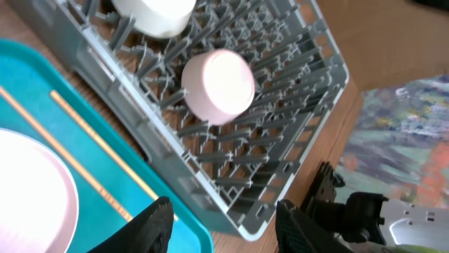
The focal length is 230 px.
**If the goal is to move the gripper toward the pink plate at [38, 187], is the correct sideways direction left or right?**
Left

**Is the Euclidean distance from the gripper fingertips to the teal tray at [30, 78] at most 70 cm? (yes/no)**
Yes

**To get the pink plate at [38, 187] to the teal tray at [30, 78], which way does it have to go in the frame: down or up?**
Up

